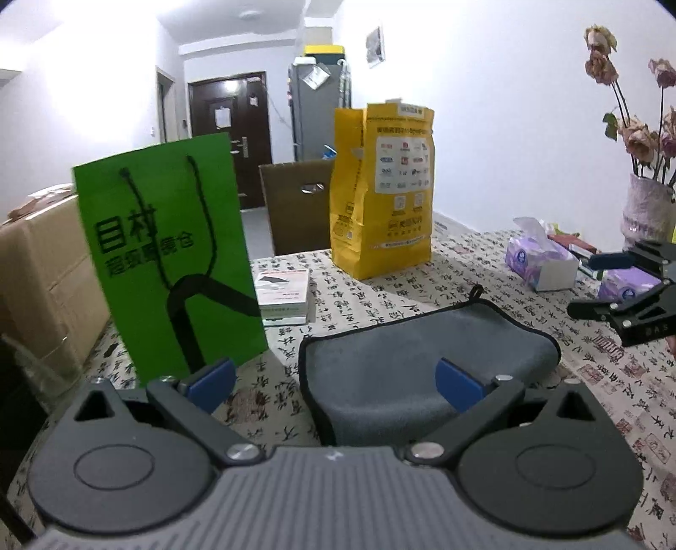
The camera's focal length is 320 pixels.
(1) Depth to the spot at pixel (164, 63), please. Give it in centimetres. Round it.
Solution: About 263cm from the camera.
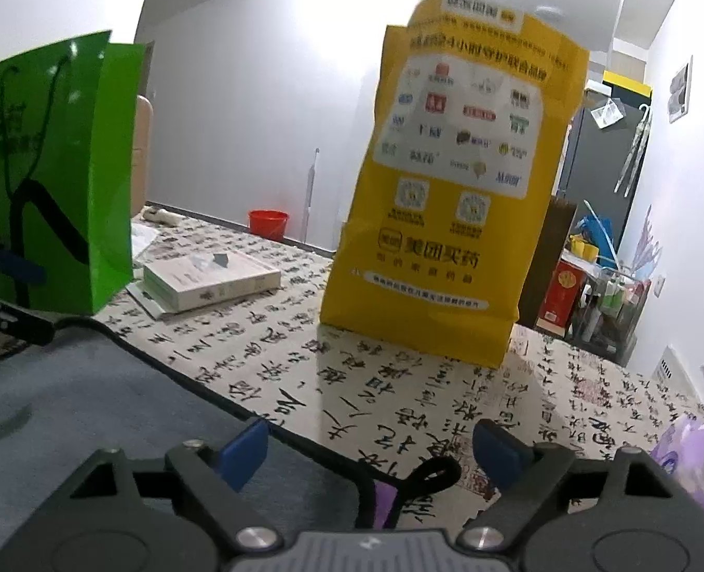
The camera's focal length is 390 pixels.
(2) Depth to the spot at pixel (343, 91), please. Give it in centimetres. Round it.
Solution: About 256cm from the camera.
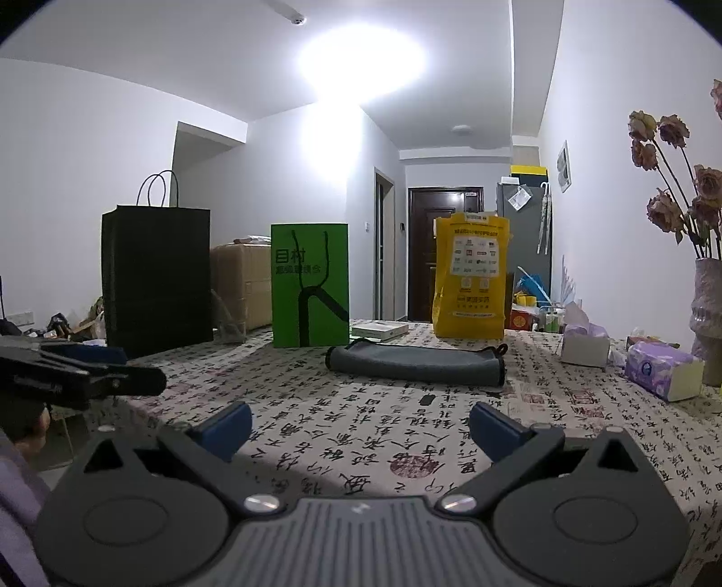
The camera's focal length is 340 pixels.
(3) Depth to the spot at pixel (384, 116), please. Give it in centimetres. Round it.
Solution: About 349cm from the camera.
